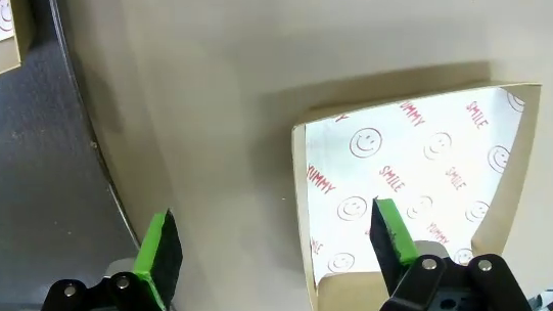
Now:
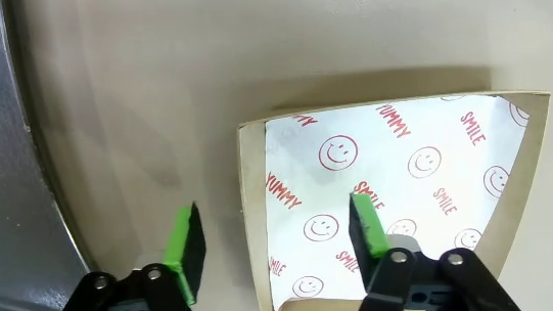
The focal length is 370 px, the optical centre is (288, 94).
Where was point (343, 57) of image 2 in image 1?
[369, 62]
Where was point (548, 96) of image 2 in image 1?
[540, 86]
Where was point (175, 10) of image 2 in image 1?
[224, 29]
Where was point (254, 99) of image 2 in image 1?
[294, 101]
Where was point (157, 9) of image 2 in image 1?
[208, 28]
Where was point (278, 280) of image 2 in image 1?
[317, 258]
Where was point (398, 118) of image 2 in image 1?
[414, 110]
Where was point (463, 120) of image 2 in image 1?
[468, 108]
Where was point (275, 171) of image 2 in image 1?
[313, 162]
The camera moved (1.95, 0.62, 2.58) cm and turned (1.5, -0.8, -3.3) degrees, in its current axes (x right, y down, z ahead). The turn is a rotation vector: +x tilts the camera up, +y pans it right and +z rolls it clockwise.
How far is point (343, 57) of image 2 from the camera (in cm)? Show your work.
In image 1: (369, 62)
Lens distortion: small
Without the rotation = (369, 62) rotated by (-1.5, 0.8, 3.3) degrees = (376, 77)
Shift in x = 376 - 343 = 33 px
Pixels from centre = 376 - 288 = 88 px
Depth = (focal length × move right - pixels from centre × move ahead) / shift = (370 × 1.95 - 88 × 2.58) / 33 = (721.5 - 227.04) / 33 = 494.46 / 33 = 15.0 cm
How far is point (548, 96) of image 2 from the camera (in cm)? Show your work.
In image 1: (540, 86)
Lens distortion: too large to triangulate
Depth ≈ 13.0 cm
